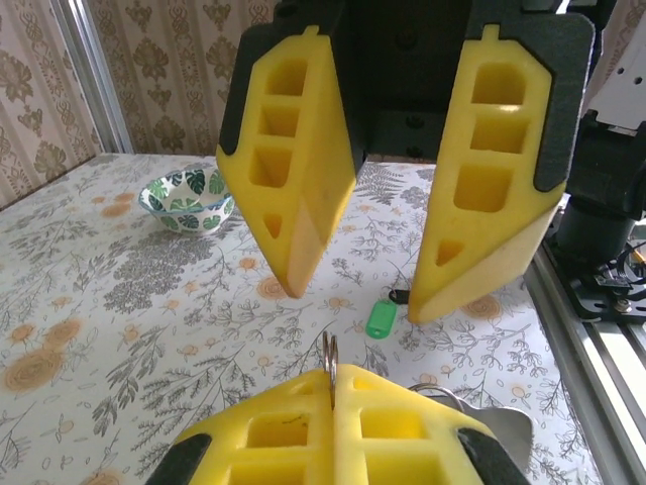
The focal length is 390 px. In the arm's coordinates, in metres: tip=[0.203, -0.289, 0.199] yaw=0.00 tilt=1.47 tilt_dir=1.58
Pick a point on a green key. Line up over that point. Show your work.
Green key: at (385, 310)
Where the gripper would land: below the picture
Gap right in the picture ≈ 0.041 m
Gap up in the picture ≈ 0.220 m
Picture right, in the arm's axes = (cos(yaw), sin(yaw)) = (cos(0.00), sin(0.00)) = (1.000, 0.000)
Picture up, in the arm's axes = (-sin(yaw), cos(yaw)) = (0.000, 1.000)
Move = gap right × picture right + gap up × picture up = 0.041 × (1.000, 0.000) + 0.220 × (0.000, 1.000) = (0.041, 0.220) m
Target = tip + move = (0.203, -0.289) + (0.041, 0.220) = (0.244, -0.069) m
Length of the move = √(0.041² + 0.220²) = 0.224 m
Lined up already (within 0.02 m)? 0.224 ≥ 0.02, so no
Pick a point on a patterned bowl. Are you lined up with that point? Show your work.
Patterned bowl: at (187, 211)
Where the gripper would land: below the picture
Gap right in the picture ≈ -0.167 m
Gap up in the picture ≈ 0.332 m
Picture right, in the arm's axes = (cos(yaw), sin(yaw)) = (cos(0.00), sin(0.00)) = (1.000, 0.000)
Picture up, in the arm's axes = (-sin(yaw), cos(yaw)) = (0.000, 1.000)
Move = gap right × picture right + gap up × picture up = -0.167 × (1.000, 0.000) + 0.332 × (0.000, 1.000) = (-0.167, 0.332) m
Target = tip + move = (0.203, -0.289) + (-0.167, 0.332) = (0.036, 0.043) m
Length of the move = √((-0.167)² + 0.332²) = 0.372 m
Lined up (within 0.02 m)? 0.372 ≥ 0.02, so no
